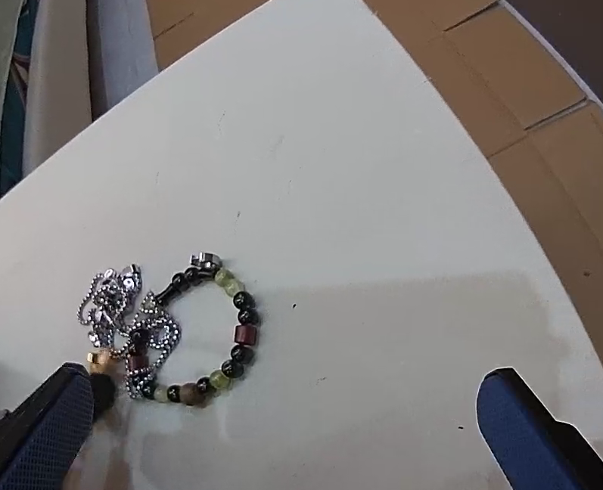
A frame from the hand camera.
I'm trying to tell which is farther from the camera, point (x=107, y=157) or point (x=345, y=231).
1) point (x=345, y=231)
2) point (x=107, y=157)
2

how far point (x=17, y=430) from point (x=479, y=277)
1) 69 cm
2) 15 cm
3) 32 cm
2

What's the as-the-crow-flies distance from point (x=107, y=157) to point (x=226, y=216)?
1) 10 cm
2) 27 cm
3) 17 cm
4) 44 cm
1

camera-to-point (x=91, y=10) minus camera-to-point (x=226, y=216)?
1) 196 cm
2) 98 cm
2

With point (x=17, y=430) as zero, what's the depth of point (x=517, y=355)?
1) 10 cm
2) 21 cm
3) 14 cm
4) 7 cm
4

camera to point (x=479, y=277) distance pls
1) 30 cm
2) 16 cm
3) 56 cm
2

